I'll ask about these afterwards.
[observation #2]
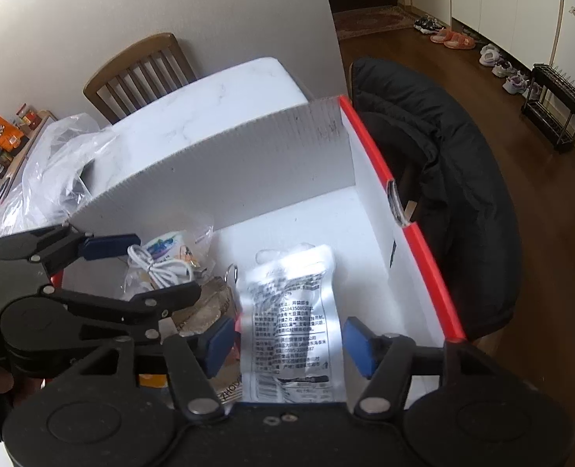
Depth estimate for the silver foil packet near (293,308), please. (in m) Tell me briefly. Looks like 0.151 m.
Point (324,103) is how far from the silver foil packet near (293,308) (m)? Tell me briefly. approx 0.143 m
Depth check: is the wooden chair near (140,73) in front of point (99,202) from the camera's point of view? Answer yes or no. No.
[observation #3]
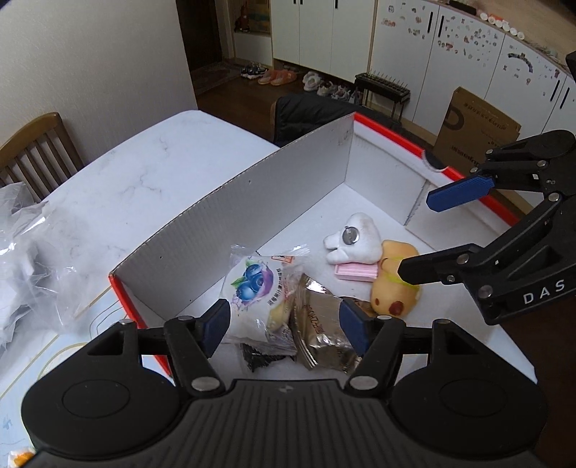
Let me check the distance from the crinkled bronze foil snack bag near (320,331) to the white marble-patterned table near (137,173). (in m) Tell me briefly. Roughly 0.366 m in a straight line.
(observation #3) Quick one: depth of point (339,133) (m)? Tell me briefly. Around 0.268 m.
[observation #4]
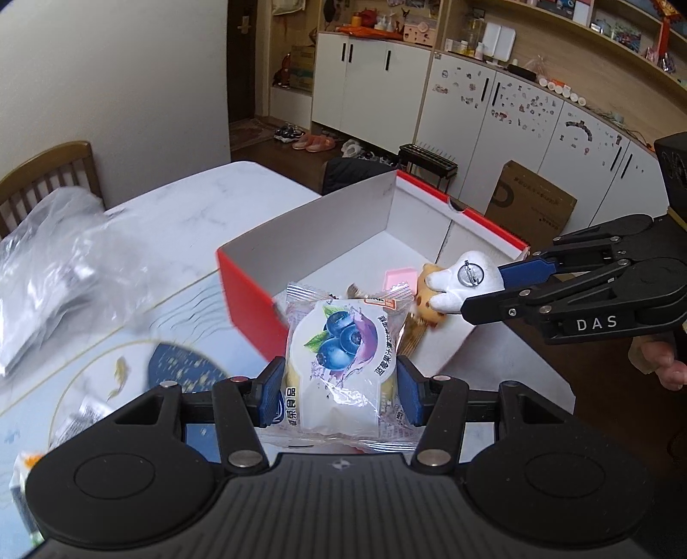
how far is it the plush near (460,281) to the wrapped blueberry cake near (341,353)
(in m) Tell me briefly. Estimated: 0.107 m.
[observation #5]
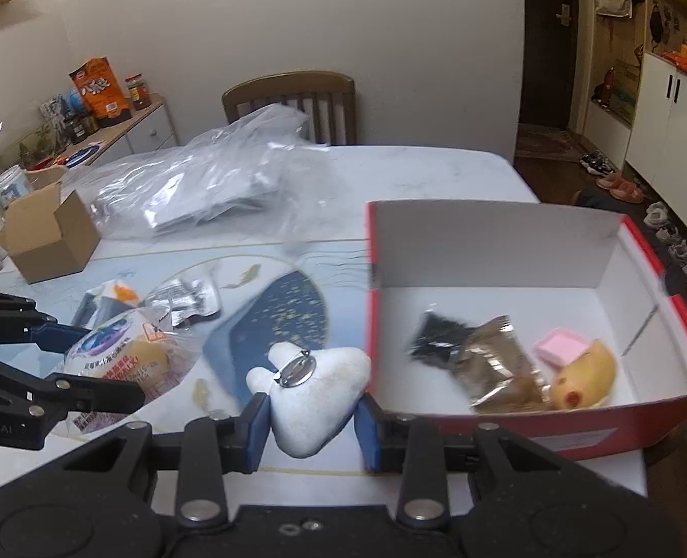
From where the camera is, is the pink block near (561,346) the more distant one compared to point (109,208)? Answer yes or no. No.
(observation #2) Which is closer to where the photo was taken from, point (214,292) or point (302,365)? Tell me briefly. Point (302,365), by the look of it.
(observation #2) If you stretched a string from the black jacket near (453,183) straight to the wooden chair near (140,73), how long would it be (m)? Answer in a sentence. It comes to 1.226 m.
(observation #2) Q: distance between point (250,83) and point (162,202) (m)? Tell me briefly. About 0.296 m apart.
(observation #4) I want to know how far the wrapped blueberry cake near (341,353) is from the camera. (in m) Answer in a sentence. The wrapped blueberry cake near (341,353) sits about 0.135 m away.
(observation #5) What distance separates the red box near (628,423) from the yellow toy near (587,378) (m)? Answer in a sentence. I'd say 0.069 m.
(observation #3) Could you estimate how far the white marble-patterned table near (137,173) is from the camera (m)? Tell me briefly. Looks like 0.378 m.
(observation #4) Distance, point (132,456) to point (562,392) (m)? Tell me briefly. Approximately 0.441 m.
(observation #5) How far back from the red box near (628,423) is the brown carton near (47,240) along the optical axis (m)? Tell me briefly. 0.252 m behind.
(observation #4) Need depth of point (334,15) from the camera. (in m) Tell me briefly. Approximately 1.848 m.
